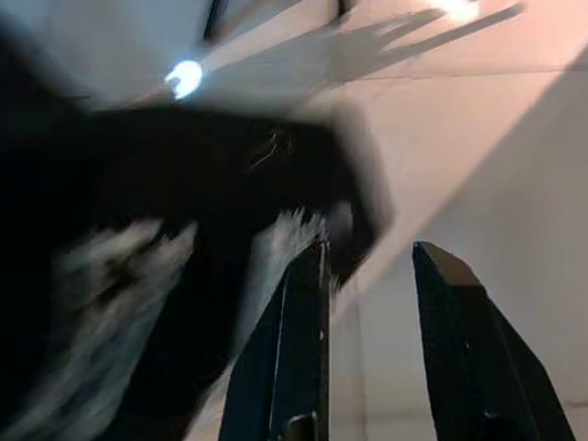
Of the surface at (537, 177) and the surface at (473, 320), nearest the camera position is the surface at (473, 320).
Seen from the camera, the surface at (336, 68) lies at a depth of 894mm.
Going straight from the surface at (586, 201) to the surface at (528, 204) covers 101mm.
